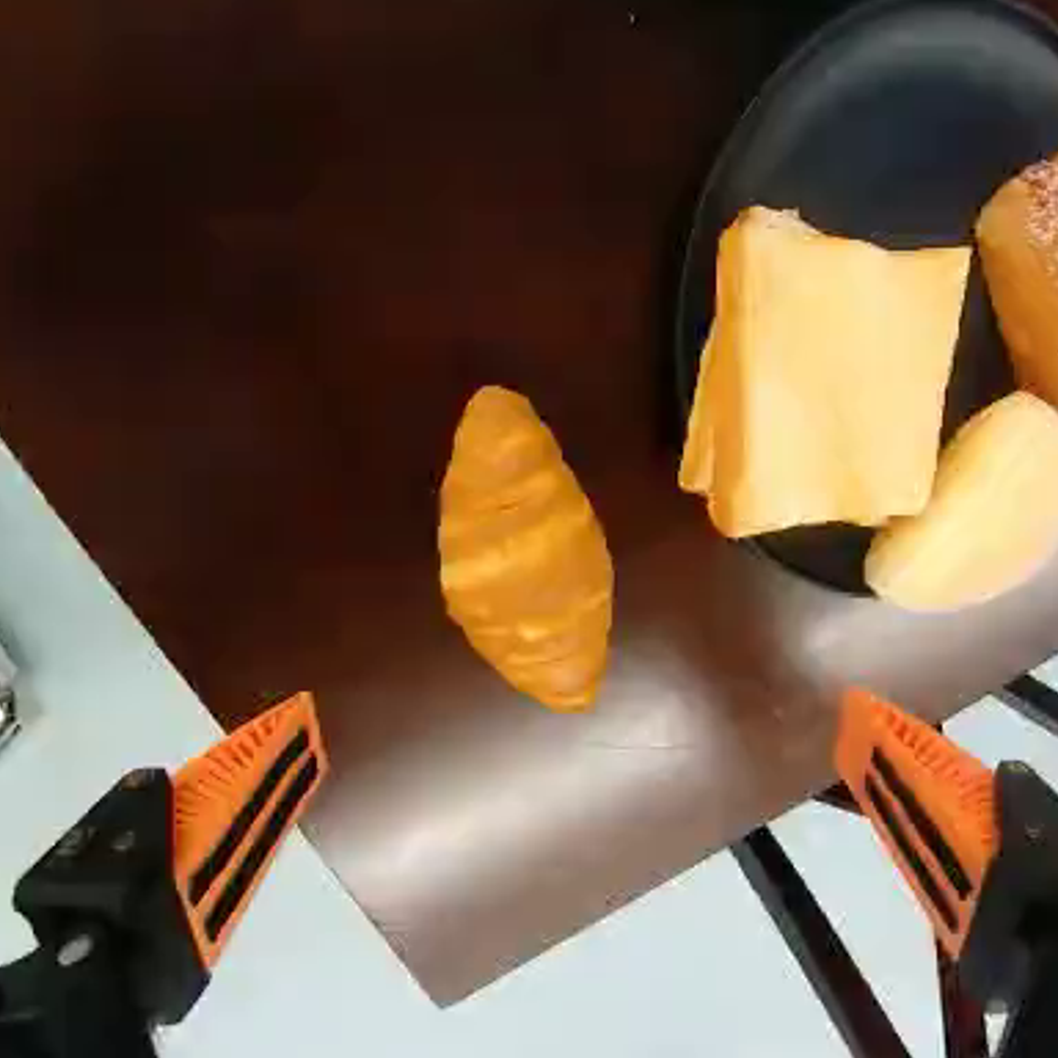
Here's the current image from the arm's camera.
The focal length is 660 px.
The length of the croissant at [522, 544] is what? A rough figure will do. Approximately 118 mm
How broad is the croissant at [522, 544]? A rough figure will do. Approximately 65 mm
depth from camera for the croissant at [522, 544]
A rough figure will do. Approximately 244 mm
